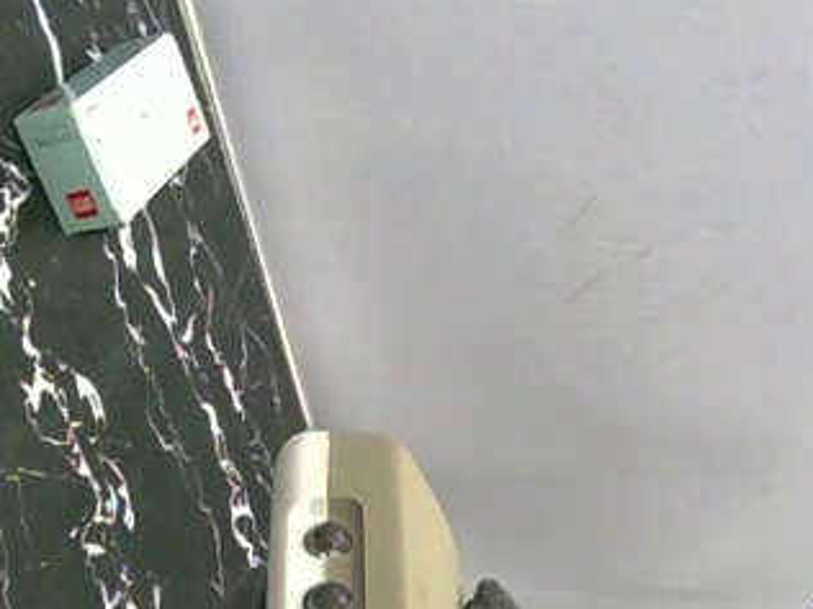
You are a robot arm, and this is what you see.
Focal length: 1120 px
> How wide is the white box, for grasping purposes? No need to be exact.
0.06 meters.
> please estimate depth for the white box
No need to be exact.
0.49 meters.
